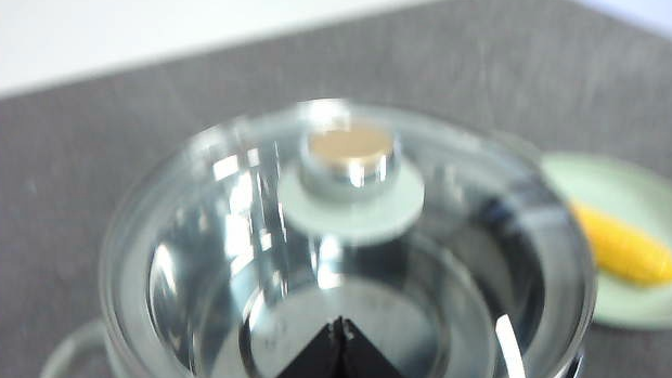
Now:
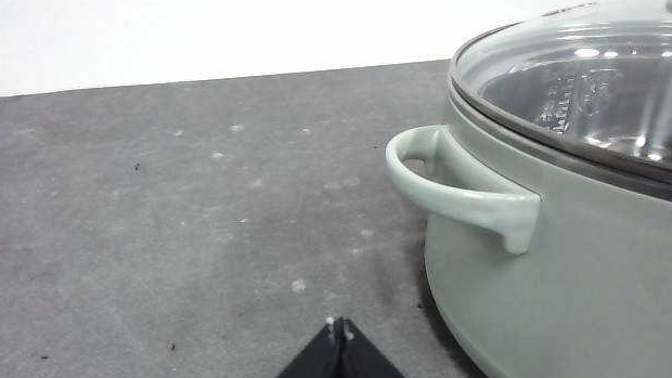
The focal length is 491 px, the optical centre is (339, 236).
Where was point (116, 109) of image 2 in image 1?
out of view
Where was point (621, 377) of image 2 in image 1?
out of view
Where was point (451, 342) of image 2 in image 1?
out of view
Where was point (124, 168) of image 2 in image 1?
out of view
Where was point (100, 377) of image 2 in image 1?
out of view
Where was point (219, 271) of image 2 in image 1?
out of view
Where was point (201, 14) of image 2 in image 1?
out of view
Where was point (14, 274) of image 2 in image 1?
out of view
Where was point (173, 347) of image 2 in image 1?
out of view
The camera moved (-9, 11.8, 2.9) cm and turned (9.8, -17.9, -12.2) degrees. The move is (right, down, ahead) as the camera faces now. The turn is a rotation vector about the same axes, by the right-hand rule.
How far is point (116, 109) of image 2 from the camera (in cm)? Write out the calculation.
Same point in image 1: out of view, so can't triangulate
Depth by eye ≈ 60.7 cm
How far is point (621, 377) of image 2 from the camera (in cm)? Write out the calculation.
Same point in image 1: out of view, so can't triangulate
Depth by eye ≈ 17.0 cm
